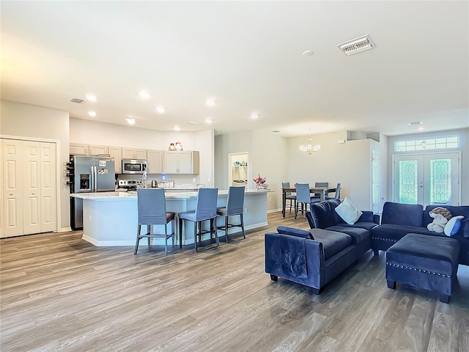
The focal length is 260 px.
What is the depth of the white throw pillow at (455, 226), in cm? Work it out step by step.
Endpoints: (459, 215), (448, 236)
True size ~ 30.1 cm
Size in pixels = sqrt((459 - 448)**2 + (236 - 215)**2) = 24 px
Distance from the camera = focal length * true size / size in pixels = 260 * 30.1 / 24 = 326.1 cm
